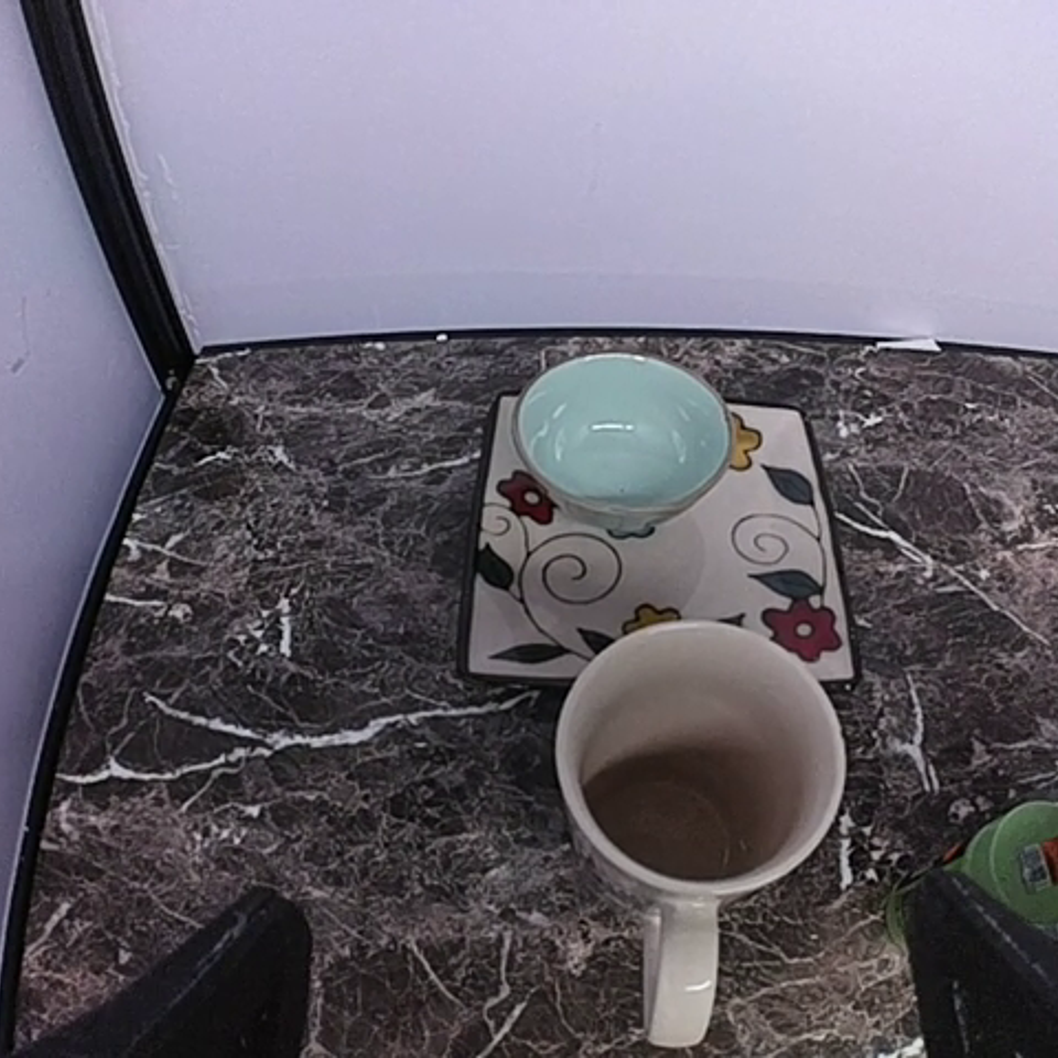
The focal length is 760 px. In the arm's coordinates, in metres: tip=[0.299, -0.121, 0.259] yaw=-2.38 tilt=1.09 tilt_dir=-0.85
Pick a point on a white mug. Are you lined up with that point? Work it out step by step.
White mug: at (697, 743)
Going straight down, the gripper lands at: (574, 1009)
Gap right in the picture: about 0.050 m
Gap up in the picture: about 0.106 m
Picture right, in the arm's axes = (cos(yaw), sin(yaw)) = (cos(-2.38), sin(-2.38)) = (-0.724, -0.690)
Picture up, in the arm's axes = (-sin(yaw), cos(yaw)) = (0.690, -0.724)
Move = gap right * picture right + gap up * picture up = 0.050 * (-0.724, -0.690) + 0.106 * (0.690, -0.724) = (0.037, -0.111) m
Target = tip + move = (0.299, -0.121) + (0.037, -0.111) = (0.336, -0.232) m
Distance to move = sqrt(0.037^2 + (-0.111)^2) = 0.117 m
Lined up (within 0.02 m)? 0.117 >= 0.02, so no
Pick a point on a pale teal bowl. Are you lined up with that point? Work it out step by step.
Pale teal bowl: at (624, 435)
Going straight down, the gripper lands at: (574, 1009)
Gap right in the picture: about 0.027 m
Gap up in the picture: about 0.301 m
Picture right, in the arm's axes = (cos(yaw), sin(yaw)) = (cos(-2.38), sin(-2.38)) = (-0.724, -0.690)
Picture up, in the arm's axes = (-sin(yaw), cos(yaw)) = (0.690, -0.724)
Move = gap right * picture right + gap up * picture up = 0.027 * (-0.724, -0.690) + 0.301 * (0.690, -0.724) = (0.188, -0.237) m
Target = tip + move = (0.299, -0.121) + (0.188, -0.237) = (0.487, -0.358) m
Distance to move = sqrt(0.188^2 + (-0.237)^2) = 0.303 m
Lined up (within 0.02 m)? 0.303 >= 0.02, so no
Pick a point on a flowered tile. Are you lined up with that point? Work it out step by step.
Flowered tile: at (556, 585)
Going straight down, the gripper lands at: (574, 1009)
Gap right in the picture: about -0.010 m
Gap up in the picture: about 0.220 m
Picture right, in the arm's axes = (cos(yaw), sin(yaw)) = (cos(-2.38), sin(-2.38)) = (-0.724, -0.690)
Picture up, in the arm's axes = (-sin(yaw), cos(yaw)) = (0.690, -0.724)
Move = gap right * picture right + gap up * picture up = -0.010 * (-0.724, -0.690) + 0.220 * (0.690, -0.724) = (0.159, -0.152) m
Target = tip + move = (0.299, -0.121) + (0.159, -0.152) = (0.458, -0.273) m
Distance to move = sqrt(0.159^2 + (-0.152)^2) = 0.220 m
Lined up (within 0.02 m)? 0.220 >= 0.02, so no
